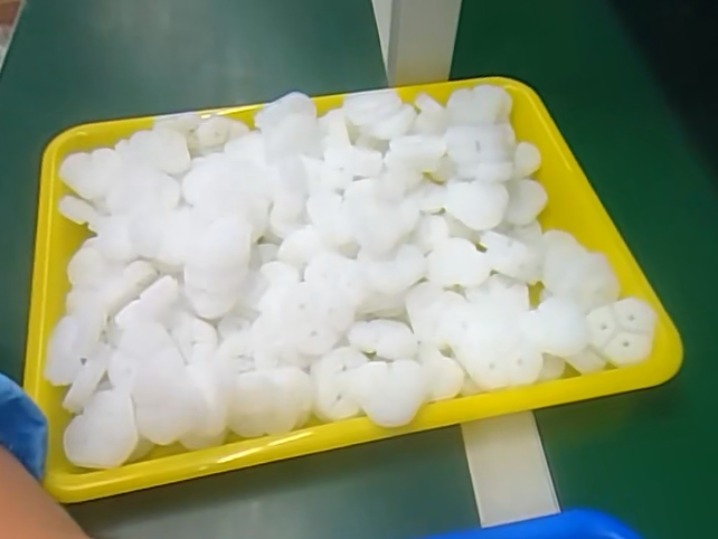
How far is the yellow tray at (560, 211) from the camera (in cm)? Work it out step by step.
Opposite edges: (24, 384), (637, 260)
True span ≈ 36.3 cm
Span in pixels = √((637 − 24)² + (384 − 260)²) = 625 px
Focal length ≈ 660 px
Depth = focal length × true span ÷ span in pixels = 660 × 36.3 ÷ 625 = 38.3 cm
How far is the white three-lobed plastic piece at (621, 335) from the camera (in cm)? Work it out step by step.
Opposite edges: (587, 321), (655, 321)
True span ≈ 3.7 cm
Span in pixels = 655 − 587 = 68 px
Depth = focal length × true span ÷ span in pixels = 660 × 3.7 ÷ 68 = 35.9 cm
